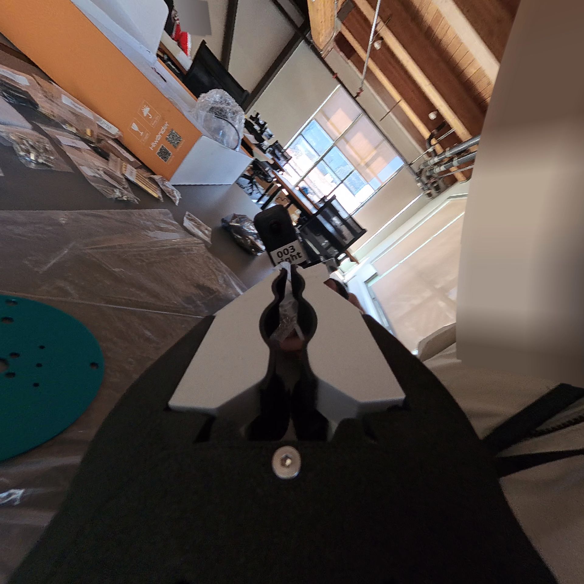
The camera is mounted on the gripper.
What's the range from the camera to the bag @ (288, 314)? -> About 194 mm.
Looking at this photo, what's the depth of the spot at pixel (258, 58)? -> About 4957 mm.
The spot at pixel (201, 64) closer than 800 mm to the lens? -> No.
How far off is the spot at pixel (169, 78) from whoever took this picture? -> About 553 mm.
If I drew a straight line from the spot at pixel (51, 225) to the bag @ (288, 314), how long would it be? -> About 179 mm.
